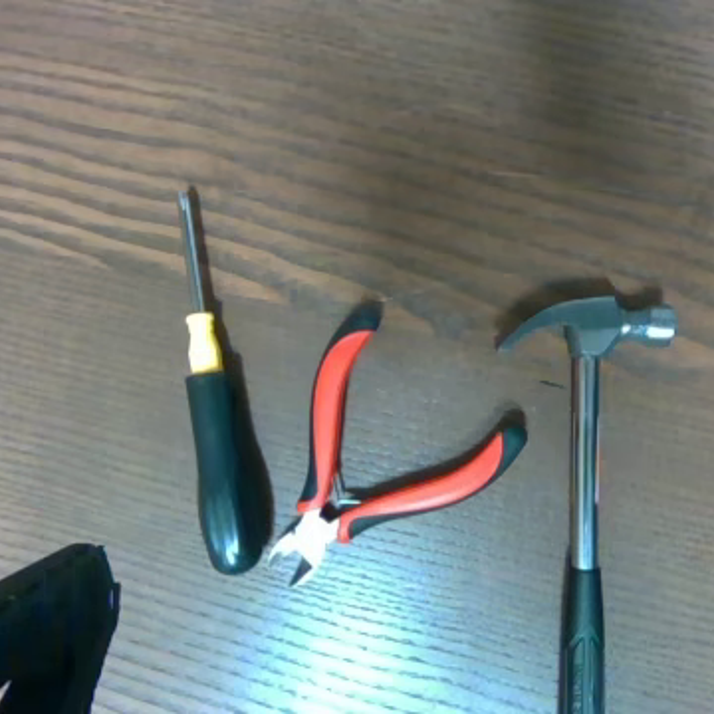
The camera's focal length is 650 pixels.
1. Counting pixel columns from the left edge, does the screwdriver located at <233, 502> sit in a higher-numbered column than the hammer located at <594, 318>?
no
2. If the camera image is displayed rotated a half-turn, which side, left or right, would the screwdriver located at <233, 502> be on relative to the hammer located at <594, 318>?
right
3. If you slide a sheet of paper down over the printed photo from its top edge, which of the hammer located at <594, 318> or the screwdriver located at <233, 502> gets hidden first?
the hammer
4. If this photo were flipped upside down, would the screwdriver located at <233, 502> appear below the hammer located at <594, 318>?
no
